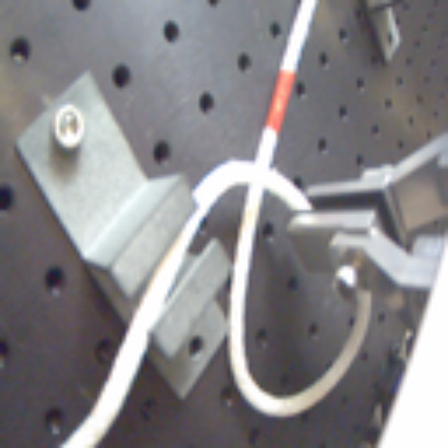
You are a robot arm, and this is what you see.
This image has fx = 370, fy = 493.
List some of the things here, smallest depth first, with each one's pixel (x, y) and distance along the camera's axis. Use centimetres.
- silver screw: [68, 127]; 10.3 cm
- metal bracket: [117, 218]; 11.3 cm

